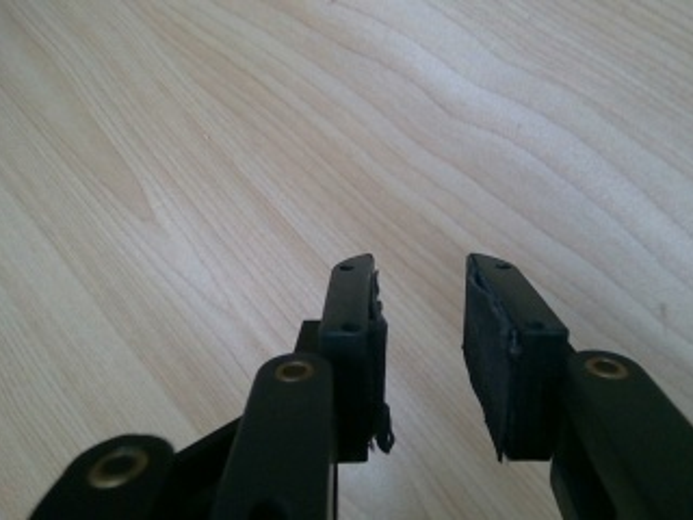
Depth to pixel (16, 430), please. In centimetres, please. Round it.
19 centimetres
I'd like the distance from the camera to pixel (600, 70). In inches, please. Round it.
6 inches
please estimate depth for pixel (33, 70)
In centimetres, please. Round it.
22 centimetres
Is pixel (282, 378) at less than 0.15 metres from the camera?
yes
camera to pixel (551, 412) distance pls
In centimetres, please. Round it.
7 centimetres
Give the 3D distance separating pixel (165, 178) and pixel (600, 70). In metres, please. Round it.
0.17 metres
